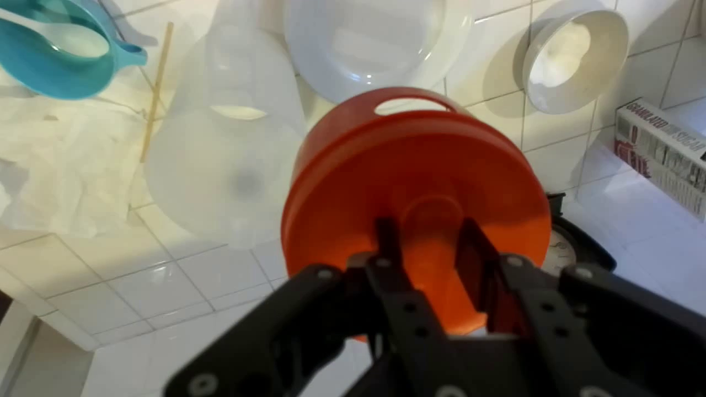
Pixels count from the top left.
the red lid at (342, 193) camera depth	0.158 m
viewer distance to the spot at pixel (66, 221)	0.499 m
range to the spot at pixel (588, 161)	0.672 m
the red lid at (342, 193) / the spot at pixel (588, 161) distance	0.650 m
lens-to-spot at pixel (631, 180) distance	0.724 m
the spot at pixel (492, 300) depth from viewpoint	0.130 m
